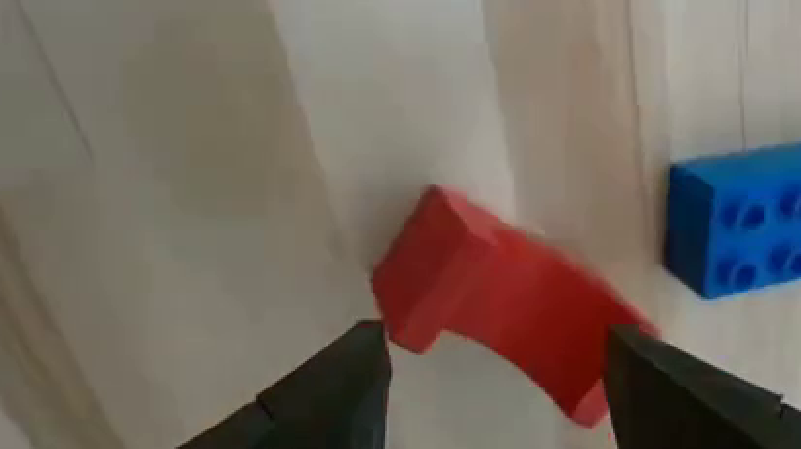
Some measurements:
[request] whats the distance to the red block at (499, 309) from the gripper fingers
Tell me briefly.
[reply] The fingertips are 3.4 centimeters from the red block at (499, 309).
